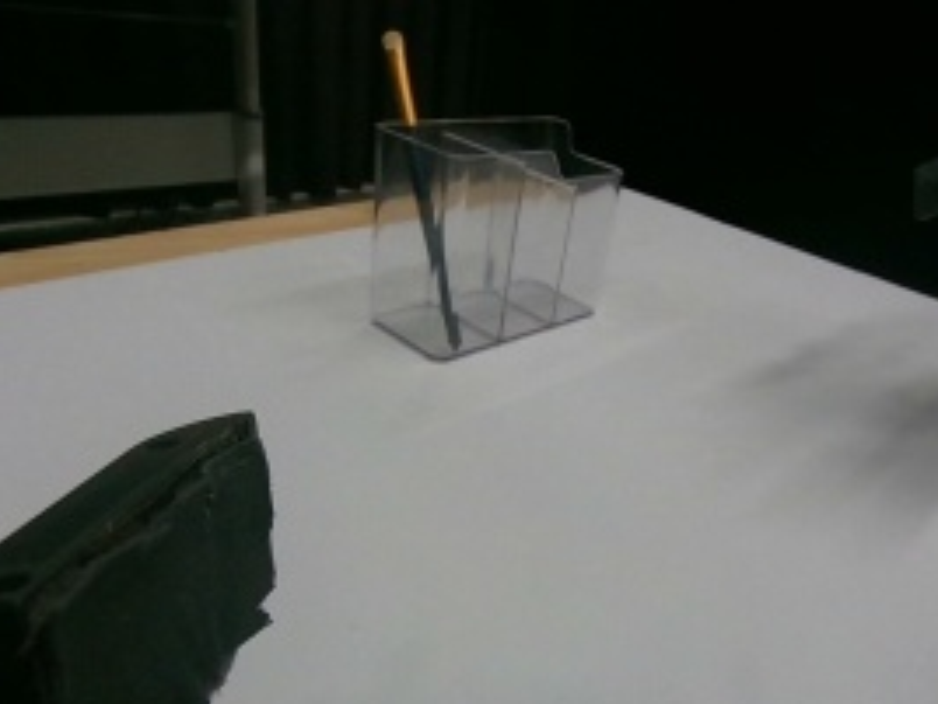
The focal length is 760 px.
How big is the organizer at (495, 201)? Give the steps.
True span: about 13.1 cm
Edges: (372, 238), (607, 238)
Span in pixels = 607 - 372 = 235 px
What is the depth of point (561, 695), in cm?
22.1
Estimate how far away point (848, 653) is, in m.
0.254
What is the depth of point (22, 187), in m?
1.498
